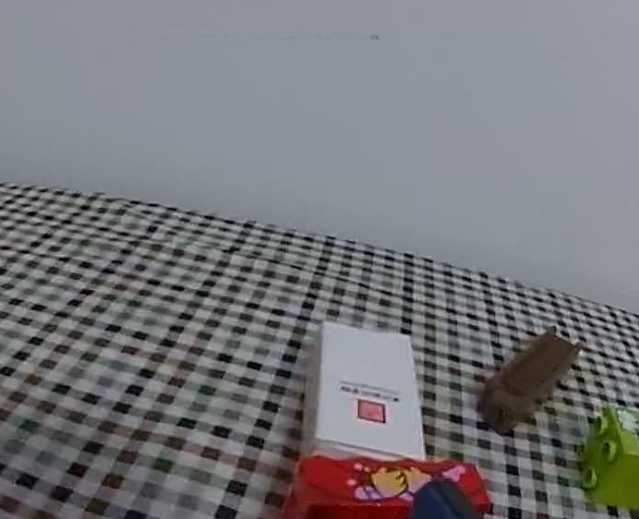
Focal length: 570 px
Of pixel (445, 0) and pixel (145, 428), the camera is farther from pixel (445, 0).
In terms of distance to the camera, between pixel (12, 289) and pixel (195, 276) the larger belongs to pixel (195, 276).
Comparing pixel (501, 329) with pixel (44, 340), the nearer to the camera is pixel (44, 340).
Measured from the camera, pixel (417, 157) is 36.0 cm away.
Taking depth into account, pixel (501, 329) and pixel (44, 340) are 24.4 cm apart.
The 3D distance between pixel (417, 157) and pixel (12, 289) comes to 25.5 cm.
